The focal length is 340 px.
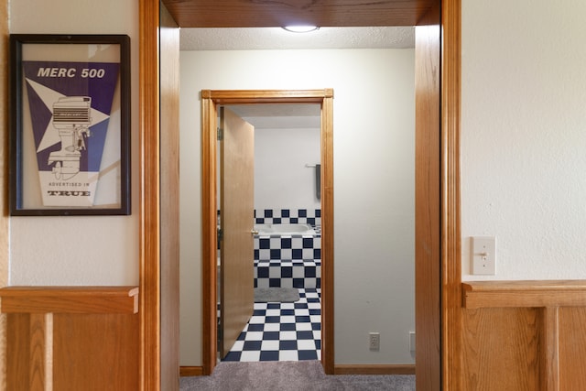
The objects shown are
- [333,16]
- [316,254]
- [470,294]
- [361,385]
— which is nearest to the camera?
[470,294]

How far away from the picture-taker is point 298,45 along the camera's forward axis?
7.67ft

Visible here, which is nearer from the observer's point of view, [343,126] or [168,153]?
[168,153]

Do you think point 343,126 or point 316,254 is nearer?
point 343,126

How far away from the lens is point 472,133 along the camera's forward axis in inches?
40.9

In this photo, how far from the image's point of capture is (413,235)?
240 centimetres

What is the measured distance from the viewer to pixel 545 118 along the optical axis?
3.42 ft

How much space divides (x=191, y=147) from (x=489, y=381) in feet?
6.97

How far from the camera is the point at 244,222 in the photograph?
3221 mm

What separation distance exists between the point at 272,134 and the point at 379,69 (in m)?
3.14

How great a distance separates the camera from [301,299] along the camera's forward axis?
4082 millimetres

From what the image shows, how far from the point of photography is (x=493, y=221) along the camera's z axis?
1.04 meters

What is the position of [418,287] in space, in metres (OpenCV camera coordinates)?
(0.47, 0.35, 1.28)

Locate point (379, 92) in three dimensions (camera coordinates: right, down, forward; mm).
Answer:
(605, -724, 2377)

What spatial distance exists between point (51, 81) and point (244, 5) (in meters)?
0.64

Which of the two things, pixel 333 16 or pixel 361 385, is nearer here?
pixel 333 16

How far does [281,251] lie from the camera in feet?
15.1

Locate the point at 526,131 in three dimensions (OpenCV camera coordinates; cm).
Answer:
(72, -20, 104)

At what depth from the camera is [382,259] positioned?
2.41 metres

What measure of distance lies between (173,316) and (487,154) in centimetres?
116

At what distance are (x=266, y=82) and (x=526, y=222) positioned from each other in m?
1.85

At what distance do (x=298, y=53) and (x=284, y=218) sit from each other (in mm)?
3274

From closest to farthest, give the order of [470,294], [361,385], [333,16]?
[470,294], [333,16], [361,385]
